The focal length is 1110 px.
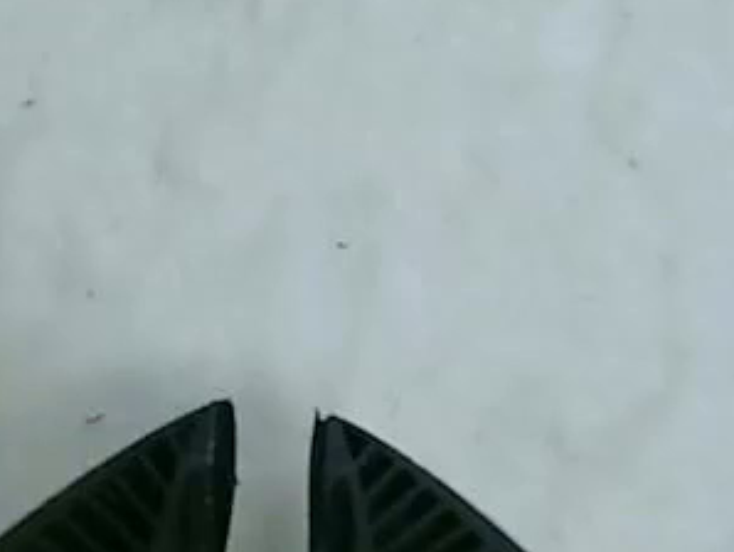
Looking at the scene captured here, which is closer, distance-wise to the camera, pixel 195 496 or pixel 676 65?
pixel 195 496

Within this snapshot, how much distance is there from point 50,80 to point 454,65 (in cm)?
5.5

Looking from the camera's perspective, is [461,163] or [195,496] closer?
[195,496]

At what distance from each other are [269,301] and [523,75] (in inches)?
1.78

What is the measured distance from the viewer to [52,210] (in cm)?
14.9

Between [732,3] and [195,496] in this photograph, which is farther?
[732,3]

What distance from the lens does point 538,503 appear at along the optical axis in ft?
0.472

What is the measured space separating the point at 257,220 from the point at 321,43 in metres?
0.025

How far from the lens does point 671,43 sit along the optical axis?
149 mm

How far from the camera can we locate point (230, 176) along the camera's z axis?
14.9 cm

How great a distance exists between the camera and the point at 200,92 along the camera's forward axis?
0.150m

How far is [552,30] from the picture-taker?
0.149 m

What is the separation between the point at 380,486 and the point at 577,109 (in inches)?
2.36

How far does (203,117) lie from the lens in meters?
0.149

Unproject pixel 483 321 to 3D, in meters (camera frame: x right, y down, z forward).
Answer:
(0.015, 0.006, 0.146)

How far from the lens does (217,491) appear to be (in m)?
0.122

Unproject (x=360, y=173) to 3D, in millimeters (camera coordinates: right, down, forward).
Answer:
(-1, -14, 148)

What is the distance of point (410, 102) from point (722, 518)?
0.221 feet

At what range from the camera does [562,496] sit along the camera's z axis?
0.471ft

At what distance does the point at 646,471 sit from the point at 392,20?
68 millimetres

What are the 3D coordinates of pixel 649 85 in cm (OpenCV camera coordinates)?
(3.7, -2.5, 14.8)
